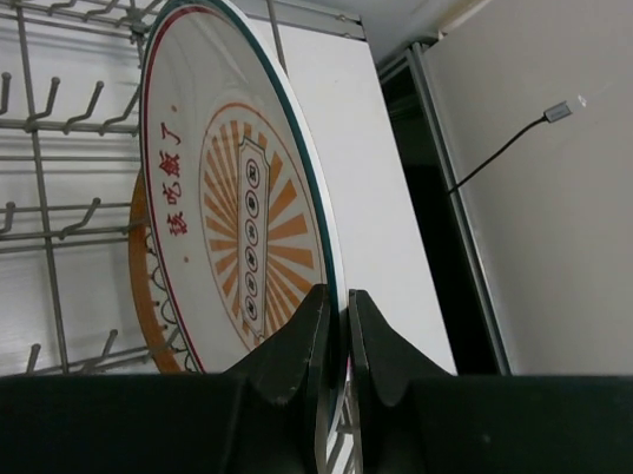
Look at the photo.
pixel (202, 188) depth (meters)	0.23
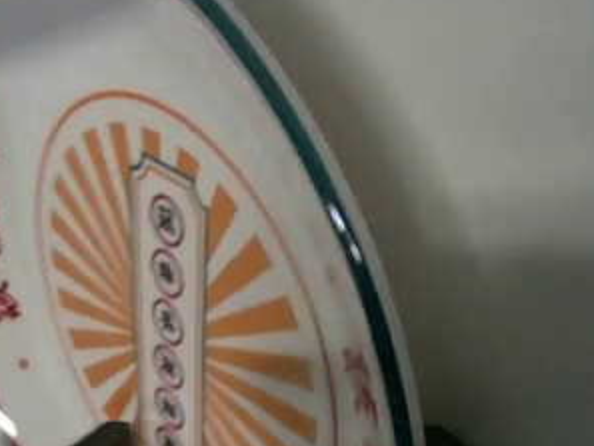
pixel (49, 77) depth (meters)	0.19
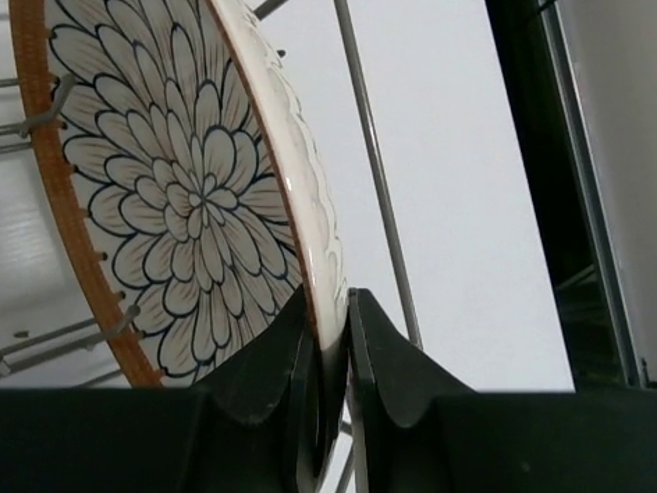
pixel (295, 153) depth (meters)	0.11
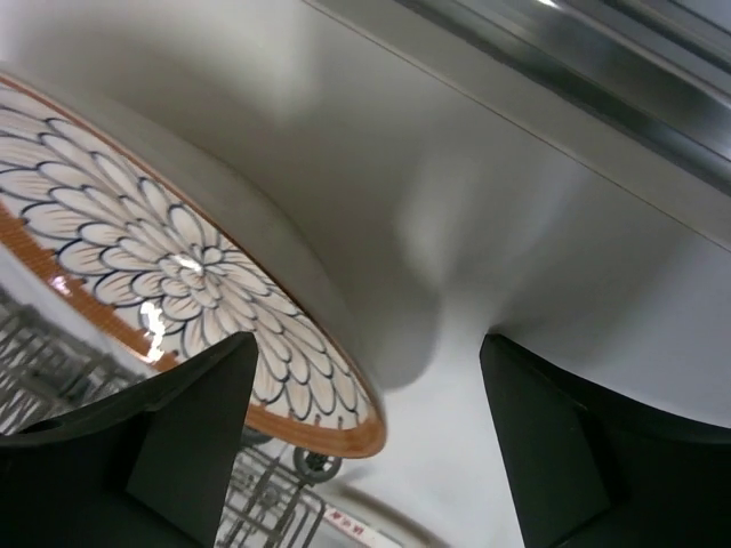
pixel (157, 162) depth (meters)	0.10
